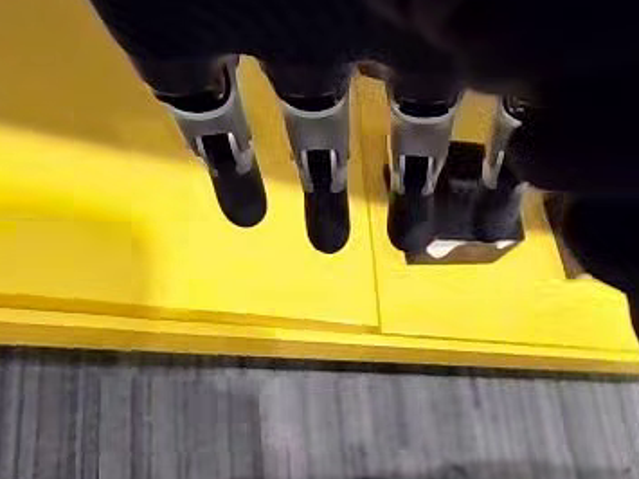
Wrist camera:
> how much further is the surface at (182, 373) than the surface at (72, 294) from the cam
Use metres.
0.194 meters
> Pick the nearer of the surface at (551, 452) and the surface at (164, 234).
the surface at (164, 234)
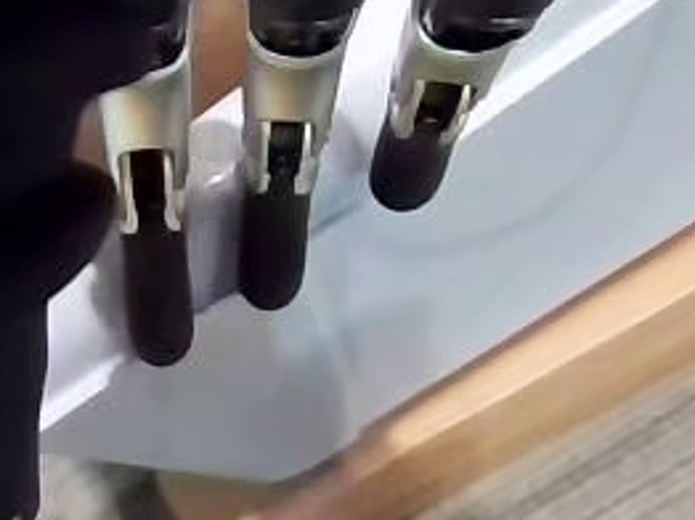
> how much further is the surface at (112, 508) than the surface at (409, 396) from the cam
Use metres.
0.158 meters
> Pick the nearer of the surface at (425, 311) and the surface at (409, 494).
the surface at (425, 311)
